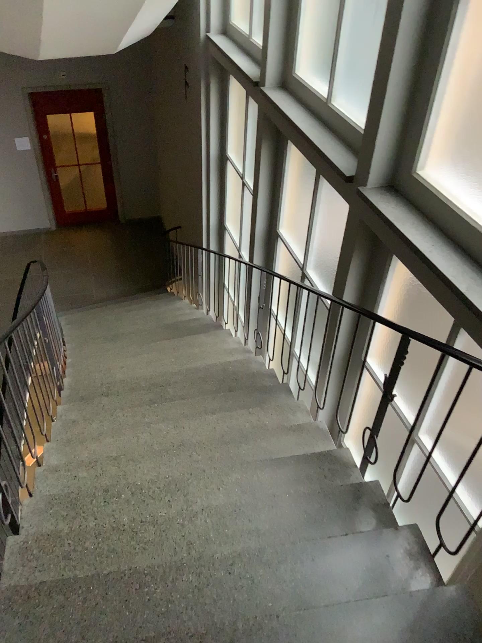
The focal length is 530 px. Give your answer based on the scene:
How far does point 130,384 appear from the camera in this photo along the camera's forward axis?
409 centimetres

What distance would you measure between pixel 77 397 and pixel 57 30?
3.13m

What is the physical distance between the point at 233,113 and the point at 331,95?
5.68ft

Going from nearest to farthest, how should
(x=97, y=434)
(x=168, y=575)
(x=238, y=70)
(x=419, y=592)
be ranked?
(x=419, y=592) → (x=168, y=575) → (x=97, y=434) → (x=238, y=70)

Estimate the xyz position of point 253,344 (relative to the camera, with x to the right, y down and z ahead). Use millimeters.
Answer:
(117, 254, 4605)

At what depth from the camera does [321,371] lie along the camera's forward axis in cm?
311

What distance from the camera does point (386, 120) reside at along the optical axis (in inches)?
102

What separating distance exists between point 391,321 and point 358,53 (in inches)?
60.6

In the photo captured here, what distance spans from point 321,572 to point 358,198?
1814 millimetres

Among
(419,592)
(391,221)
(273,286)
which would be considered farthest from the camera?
(273,286)

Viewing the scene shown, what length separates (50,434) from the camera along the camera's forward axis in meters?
3.30

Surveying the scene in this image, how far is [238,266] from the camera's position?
4.85 metres

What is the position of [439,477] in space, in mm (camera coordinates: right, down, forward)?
(847, 690, 2268)

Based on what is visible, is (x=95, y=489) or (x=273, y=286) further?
(x=273, y=286)

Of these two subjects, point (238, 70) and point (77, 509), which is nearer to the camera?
point (77, 509)

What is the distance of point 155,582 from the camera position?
1888 mm

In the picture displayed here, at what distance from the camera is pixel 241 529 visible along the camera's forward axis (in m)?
2.17

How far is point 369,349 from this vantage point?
324 centimetres

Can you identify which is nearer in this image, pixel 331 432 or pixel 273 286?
pixel 331 432

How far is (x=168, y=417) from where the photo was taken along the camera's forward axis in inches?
135

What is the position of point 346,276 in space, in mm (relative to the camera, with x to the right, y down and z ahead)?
(623, -224, 3127)

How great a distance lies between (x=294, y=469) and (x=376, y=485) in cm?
41

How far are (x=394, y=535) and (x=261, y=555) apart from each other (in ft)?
1.74
